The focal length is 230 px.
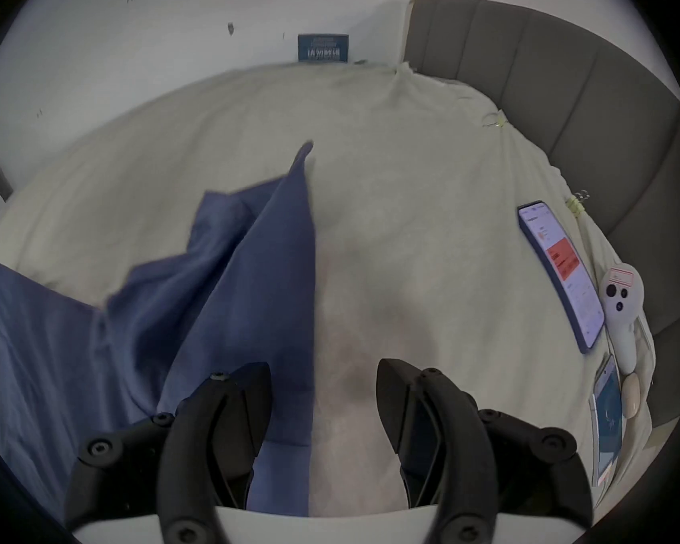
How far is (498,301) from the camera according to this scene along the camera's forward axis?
0.133m

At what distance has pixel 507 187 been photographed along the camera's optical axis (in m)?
0.188

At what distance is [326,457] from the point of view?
8.9 centimetres

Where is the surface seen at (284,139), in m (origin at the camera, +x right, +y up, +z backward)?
(-0.058, 0.142, -0.211)

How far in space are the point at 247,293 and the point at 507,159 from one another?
0.323 m

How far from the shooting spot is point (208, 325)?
11.9cm

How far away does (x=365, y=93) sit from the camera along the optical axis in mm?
297

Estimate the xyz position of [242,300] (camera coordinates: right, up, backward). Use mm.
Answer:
(-57, -17, -126)

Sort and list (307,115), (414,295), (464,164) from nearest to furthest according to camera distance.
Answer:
1. (414,295)
2. (464,164)
3. (307,115)

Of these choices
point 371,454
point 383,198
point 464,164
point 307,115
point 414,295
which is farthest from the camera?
point 307,115

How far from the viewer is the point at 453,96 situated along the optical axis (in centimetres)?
31.5

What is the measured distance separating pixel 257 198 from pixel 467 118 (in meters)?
0.353

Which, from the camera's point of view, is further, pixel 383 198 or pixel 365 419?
pixel 383 198

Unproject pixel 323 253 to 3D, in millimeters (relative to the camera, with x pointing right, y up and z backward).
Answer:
(-10, 12, -143)

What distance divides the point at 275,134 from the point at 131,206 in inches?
6.99

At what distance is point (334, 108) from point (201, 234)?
242 millimetres

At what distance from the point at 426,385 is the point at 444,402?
0.013 metres

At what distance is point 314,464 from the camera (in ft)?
0.286

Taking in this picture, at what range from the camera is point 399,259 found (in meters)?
0.143

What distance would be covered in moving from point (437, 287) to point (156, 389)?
188mm

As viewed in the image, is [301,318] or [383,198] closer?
[301,318]

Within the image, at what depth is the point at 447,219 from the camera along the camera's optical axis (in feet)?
0.531

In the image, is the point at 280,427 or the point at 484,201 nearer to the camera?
the point at 280,427
